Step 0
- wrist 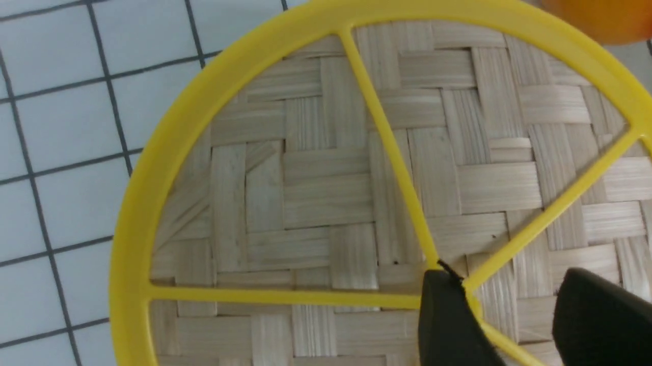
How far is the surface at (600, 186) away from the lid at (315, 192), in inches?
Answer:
about 3.9 inches
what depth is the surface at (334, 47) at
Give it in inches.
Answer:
about 6.4 inches
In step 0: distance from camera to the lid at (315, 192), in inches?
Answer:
about 6.0 inches
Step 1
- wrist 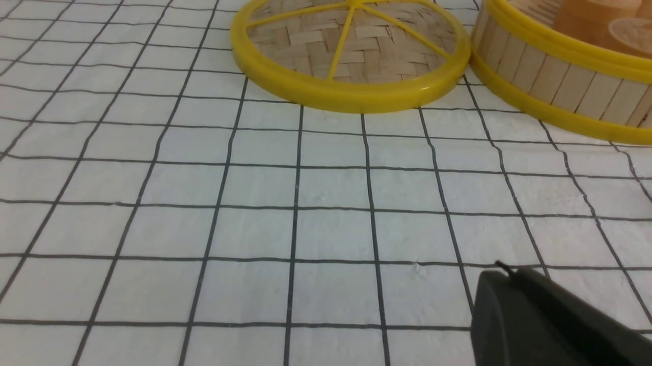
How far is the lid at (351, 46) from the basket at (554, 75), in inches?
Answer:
about 6.3 inches
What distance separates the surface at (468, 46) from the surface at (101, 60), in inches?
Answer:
about 12.8 inches
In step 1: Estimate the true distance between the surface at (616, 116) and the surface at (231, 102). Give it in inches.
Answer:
about 11.5 inches
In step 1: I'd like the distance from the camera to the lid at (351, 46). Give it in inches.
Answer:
about 15.1 inches
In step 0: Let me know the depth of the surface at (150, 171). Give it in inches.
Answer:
about 6.2 inches
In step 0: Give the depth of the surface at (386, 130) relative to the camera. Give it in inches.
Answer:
about 6.1 inches
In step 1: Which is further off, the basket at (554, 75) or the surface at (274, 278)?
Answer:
the basket at (554, 75)
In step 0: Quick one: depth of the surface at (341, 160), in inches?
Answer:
about 6.1 inches
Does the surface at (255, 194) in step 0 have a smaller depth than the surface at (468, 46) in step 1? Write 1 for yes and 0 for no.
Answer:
1
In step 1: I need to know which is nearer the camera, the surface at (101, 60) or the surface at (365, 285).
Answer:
the surface at (365, 285)
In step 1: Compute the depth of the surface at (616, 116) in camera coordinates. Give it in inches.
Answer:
about 13.6 inches
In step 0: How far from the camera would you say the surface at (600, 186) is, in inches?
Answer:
about 6.3 inches
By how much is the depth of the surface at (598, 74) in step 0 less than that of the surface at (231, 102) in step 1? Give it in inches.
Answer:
7.8 inches
